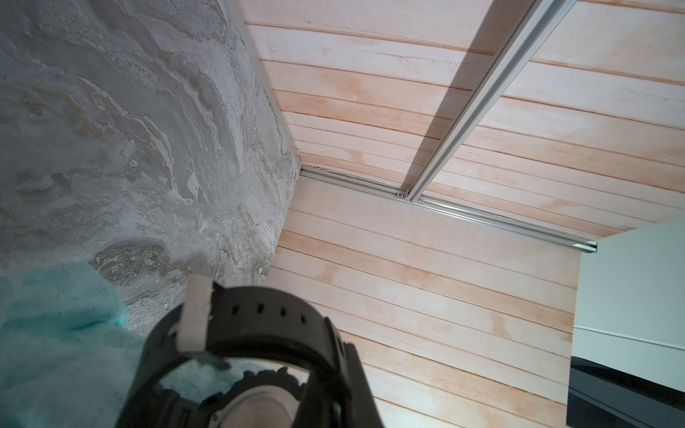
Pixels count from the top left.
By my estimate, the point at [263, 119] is 45.1 centimeters from the camera.
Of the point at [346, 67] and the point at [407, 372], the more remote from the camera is the point at [407, 372].
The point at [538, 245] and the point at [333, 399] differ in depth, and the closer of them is the point at [333, 399].
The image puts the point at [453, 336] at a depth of 71.4 centimeters.
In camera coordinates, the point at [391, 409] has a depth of 68.5 centimeters.
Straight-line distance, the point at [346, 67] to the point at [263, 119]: 17.4 centimeters.
